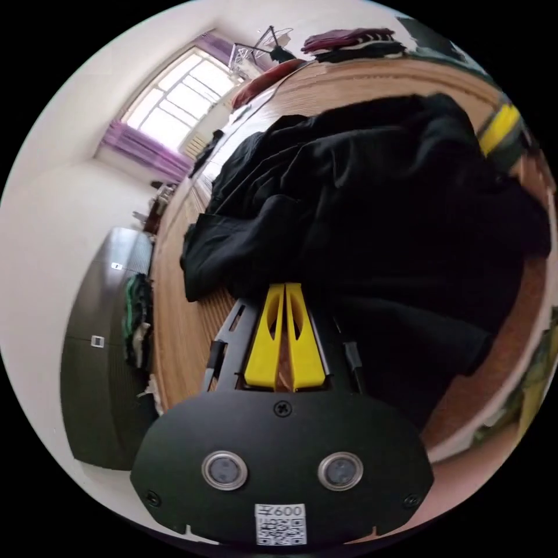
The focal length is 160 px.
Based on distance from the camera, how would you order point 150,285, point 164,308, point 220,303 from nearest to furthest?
point 220,303 < point 164,308 < point 150,285

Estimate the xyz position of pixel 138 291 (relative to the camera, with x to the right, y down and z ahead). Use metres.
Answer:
(-0.688, 0.039, 0.605)

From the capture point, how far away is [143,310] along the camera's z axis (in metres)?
0.565

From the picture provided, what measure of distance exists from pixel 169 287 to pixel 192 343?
31.8cm

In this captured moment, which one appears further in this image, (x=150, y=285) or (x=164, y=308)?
(x=150, y=285)

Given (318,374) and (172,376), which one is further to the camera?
(172,376)

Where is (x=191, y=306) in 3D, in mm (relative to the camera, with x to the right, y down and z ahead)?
(-221, 56, 363)

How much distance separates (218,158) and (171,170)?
3.833m

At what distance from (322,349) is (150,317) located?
82.5 cm

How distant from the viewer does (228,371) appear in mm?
64

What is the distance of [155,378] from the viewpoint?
1.646 feet

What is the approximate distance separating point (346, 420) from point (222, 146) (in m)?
1.055

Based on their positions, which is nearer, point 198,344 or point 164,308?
point 198,344

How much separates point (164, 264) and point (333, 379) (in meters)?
0.865

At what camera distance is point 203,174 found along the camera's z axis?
2.283ft

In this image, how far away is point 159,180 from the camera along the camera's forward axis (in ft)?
9.491

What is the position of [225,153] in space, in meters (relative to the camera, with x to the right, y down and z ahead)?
(-0.251, -0.574, 0.569)

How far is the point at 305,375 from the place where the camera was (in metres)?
0.064

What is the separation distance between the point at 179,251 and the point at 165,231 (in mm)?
645

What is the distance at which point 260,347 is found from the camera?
76 mm

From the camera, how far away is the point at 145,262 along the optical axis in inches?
53.02

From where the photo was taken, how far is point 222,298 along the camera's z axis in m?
0.280

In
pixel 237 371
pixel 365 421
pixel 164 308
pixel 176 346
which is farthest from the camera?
pixel 164 308
